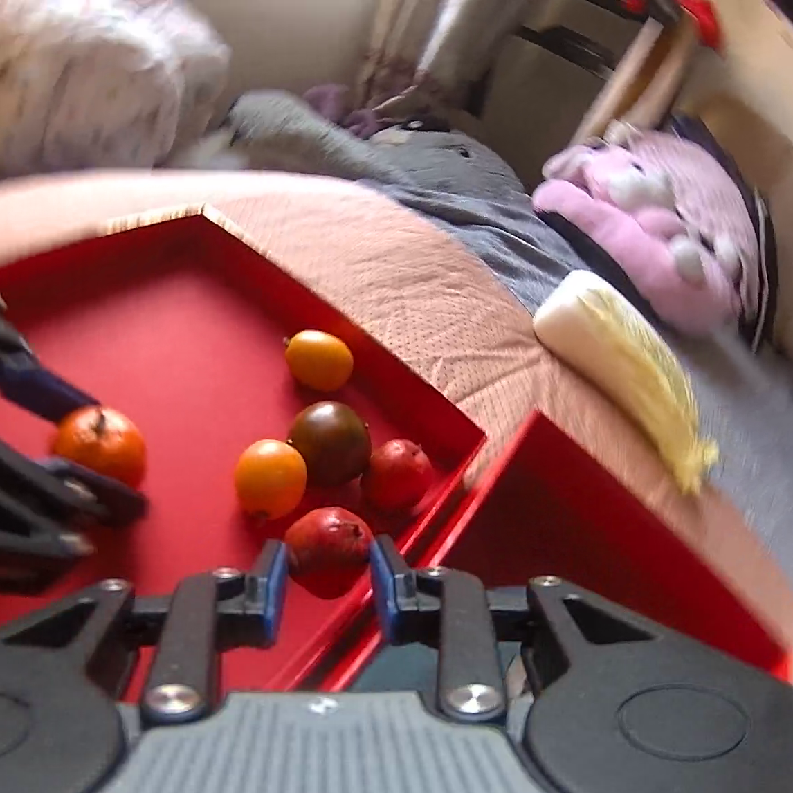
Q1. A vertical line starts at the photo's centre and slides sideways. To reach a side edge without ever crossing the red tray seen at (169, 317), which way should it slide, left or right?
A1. right

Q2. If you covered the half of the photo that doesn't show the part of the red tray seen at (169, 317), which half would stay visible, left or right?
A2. left

